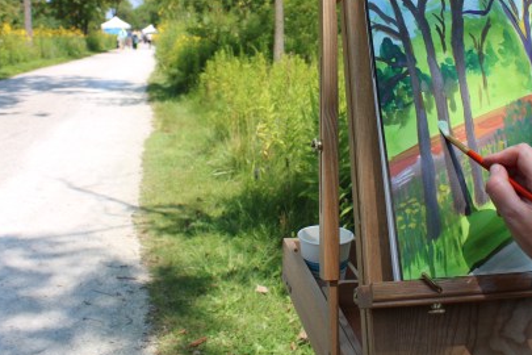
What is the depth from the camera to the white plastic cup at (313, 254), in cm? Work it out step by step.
Opposite edges: (297, 236), (354, 236)
Physical size across the view: about 20.5 cm
Size in pixels = 354 - 297 = 57 px
Focal length: about 610 px
Depth = focal length * physical size / size in pixels = 610 * 20.5 / 57 = 219.4 cm
